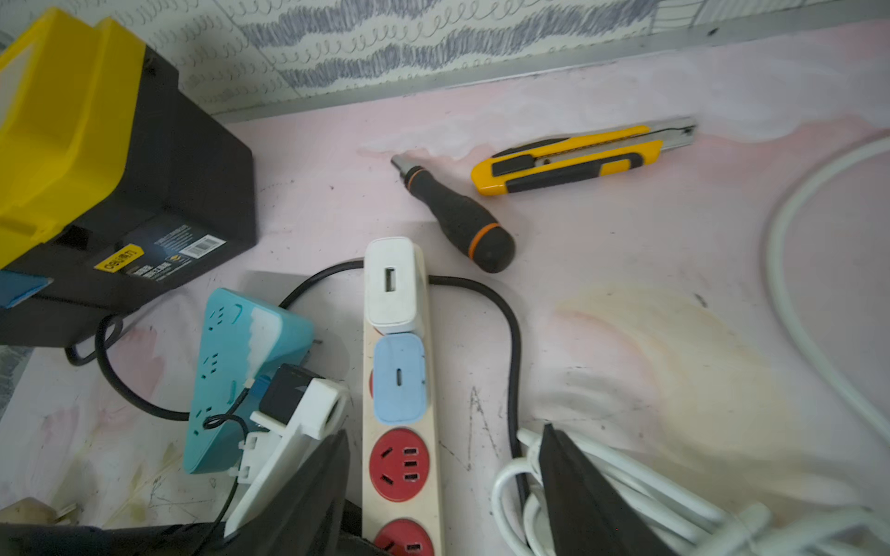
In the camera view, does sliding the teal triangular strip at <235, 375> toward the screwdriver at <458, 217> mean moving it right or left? right
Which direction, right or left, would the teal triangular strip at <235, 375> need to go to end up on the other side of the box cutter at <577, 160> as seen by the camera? right
